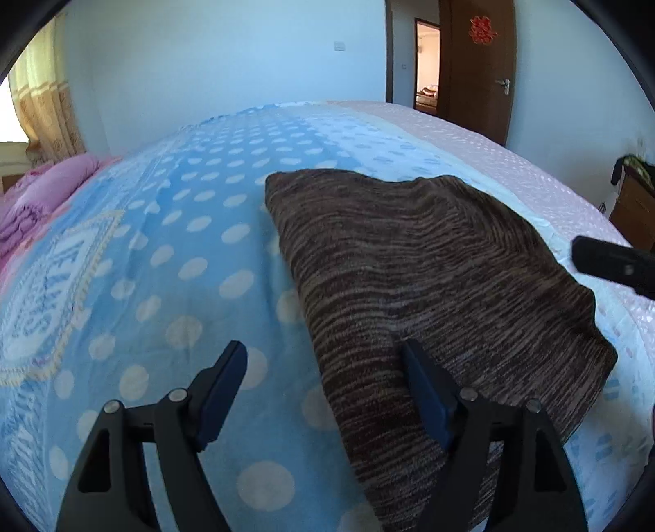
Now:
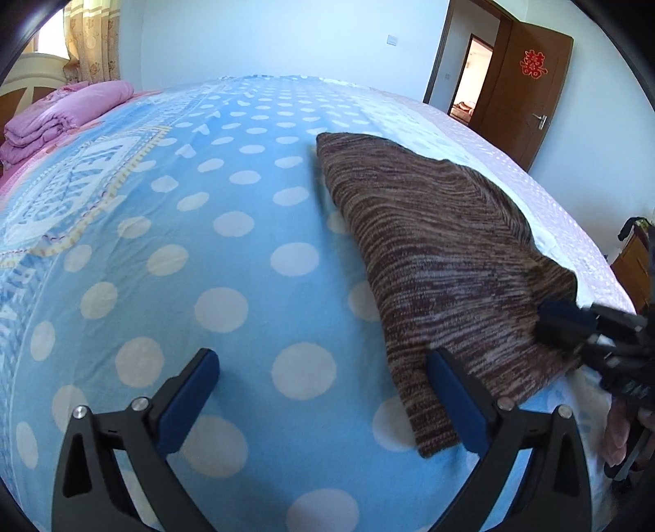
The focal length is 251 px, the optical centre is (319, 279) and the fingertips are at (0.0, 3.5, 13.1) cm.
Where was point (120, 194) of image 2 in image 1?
[87, 307]
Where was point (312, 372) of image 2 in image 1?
[273, 486]
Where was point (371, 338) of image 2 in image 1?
[330, 449]
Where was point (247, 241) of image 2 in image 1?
[198, 352]
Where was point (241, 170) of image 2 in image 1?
[190, 259]
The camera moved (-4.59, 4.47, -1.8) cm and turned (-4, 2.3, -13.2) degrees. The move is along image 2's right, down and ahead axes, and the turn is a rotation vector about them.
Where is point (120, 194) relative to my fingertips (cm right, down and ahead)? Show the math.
Match in image 1: (87, 307)
Lens distortion: too large to triangulate
Estimated depth ≈ 18.2 cm
Right of the camera ≈ -20.0 cm
Down from the camera ≈ -8.5 cm
From the fingertips = (right, down, depth) - fingertips = (-20.0, -8.5, 18.2) - (0.0, 3.5, 13.1) = (-20.0, -12.0, 5.1) cm
If I closed now, would that point be between the fingertips? no
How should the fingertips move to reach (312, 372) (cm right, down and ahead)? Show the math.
Match in image 1: (273, 486)
Lens distortion: too large to triangulate
Estimated depth ≈ 11.3 cm
Right of the camera ≈ -0.3 cm
Down from the camera ≈ 4.4 cm
From the fingertips = (right, down, depth) - fingertips = (-0.3, 4.4, 11.3) - (0.0, 3.5, 13.1) = (-0.3, 0.9, -1.8) cm
If I closed now, would that point be between the fingertips? yes
